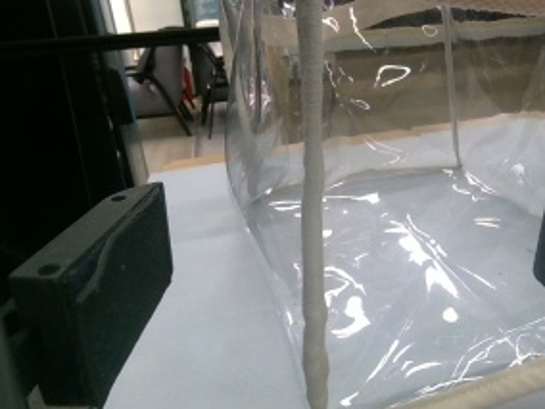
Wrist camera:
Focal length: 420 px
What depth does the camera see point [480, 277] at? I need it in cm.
24.1 cm
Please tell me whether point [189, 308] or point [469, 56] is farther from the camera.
Point [469, 56]
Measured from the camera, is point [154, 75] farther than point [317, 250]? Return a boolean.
True
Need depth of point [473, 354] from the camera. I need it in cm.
19.3 cm
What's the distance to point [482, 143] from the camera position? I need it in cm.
45.9 cm
